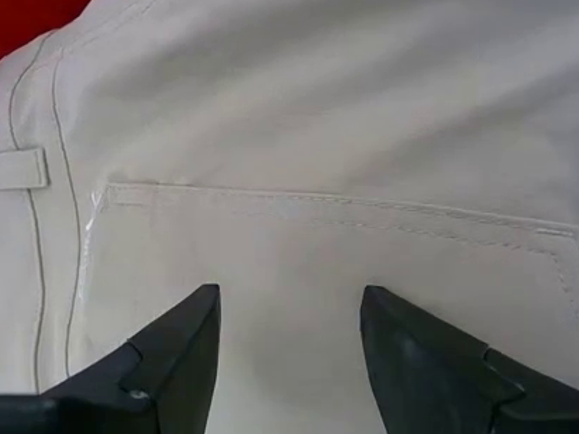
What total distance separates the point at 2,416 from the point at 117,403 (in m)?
0.022

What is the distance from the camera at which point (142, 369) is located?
6.2 centimetres

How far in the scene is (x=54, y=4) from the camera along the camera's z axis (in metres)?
0.247

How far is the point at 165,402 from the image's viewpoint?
0.060 m

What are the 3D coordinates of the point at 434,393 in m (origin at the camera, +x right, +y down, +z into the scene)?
(0.022, 0.027, 0.073)

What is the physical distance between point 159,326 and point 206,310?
0.037 ft

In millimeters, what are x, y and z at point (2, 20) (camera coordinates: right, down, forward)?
(-153, -105, 228)

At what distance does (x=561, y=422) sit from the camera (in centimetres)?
4.9

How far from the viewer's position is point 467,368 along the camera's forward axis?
0.225ft

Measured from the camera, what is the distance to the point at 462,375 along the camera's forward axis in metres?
0.067

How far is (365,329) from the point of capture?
0.103 m

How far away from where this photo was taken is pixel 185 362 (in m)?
0.069

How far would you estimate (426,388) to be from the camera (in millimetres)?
75

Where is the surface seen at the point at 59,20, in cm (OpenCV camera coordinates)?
(-13.5, -11.6, 25.5)
